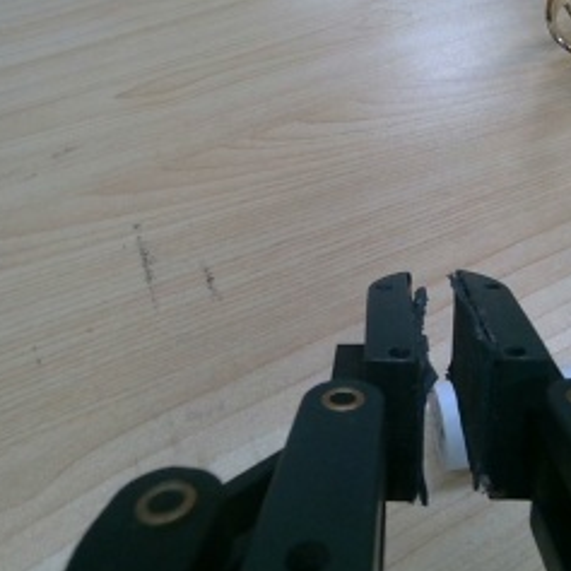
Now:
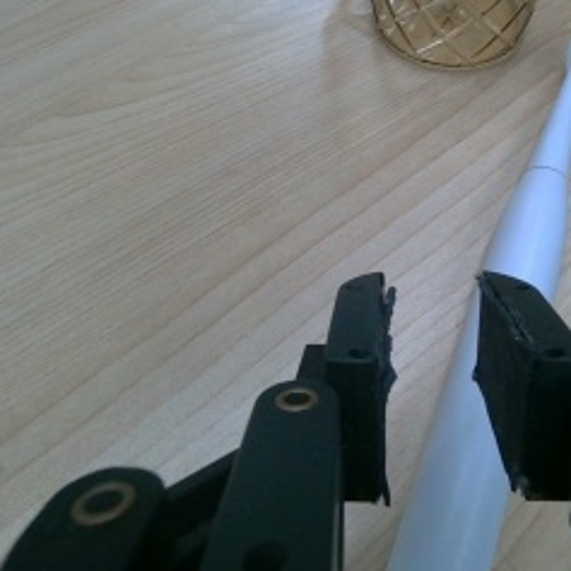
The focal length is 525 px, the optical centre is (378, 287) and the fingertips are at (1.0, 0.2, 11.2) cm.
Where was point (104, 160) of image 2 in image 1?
[335, 163]
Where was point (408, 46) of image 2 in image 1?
out of view
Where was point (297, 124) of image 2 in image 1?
[508, 162]
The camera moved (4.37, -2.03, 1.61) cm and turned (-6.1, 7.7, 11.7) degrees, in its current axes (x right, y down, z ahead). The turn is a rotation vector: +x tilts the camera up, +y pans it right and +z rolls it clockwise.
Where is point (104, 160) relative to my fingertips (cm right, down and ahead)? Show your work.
Same point in image 1: (335, 163)
Lens distortion: small
With the camera's turn undone = (335, 163) rotated by (6.1, -7.7, -11.7) degrees = (229, 118)
Parallax in x = 229 - 104 = 125 px
Pixels from centre = 229 - 378 = -149 px
Depth = (focal length * move right - pixels from centre * move ahead) / parallax = (525 * 4.37 - (-149) * 1.61) / 125 = (2294.25 - (-239.89)) / 125 = 2534.14 / 125 = 20.3 cm
Right of the camera = (x - centre x) * depth / focal length = (104 - 378) * 20.3 / 525 = -10.6 cm
Down from the camera = (y - centre y) * depth / focal length = (160 - 287) * 20.3 / 525 = -4.9 cm
From the fingertips = (right, down, depth) - fingertips = (-10.6, -4.9, 20.3) - (1.0, 0.2, 11.2) = (-11.6, -5.1, 9.1) cm
Would closing now pinch that exact spot? no
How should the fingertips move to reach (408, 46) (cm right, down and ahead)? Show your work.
Same point in image 1: out of view, so can't triangulate
Estimated depth ~ 21.7 cm
Right of the camera = (x - centre x) * depth / focal length = (408 - 378) * 21.7 / 525 = 1.2 cm
Down from the camera = (y - centre y) * depth / focal length = (46 - 287) * 21.7 / 525 = -10.0 cm
From the fingertips = (right, down, depth) - fingertips = (1.2, -10.0, 21.7) - (1.0, 0.2, 11.2) = (0.2, -10.2, 10.5) cm
Would closing now pinch that exact spot? no
